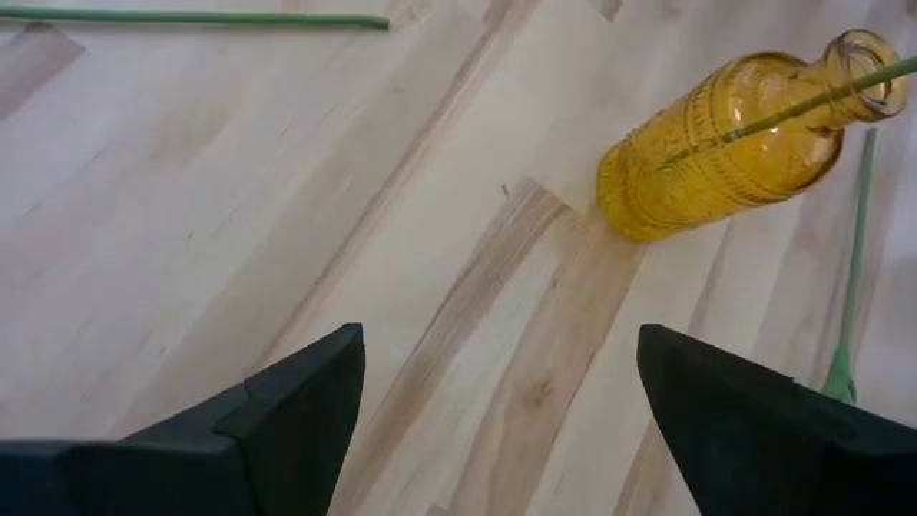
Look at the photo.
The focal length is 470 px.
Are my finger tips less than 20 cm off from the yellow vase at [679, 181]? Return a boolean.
True

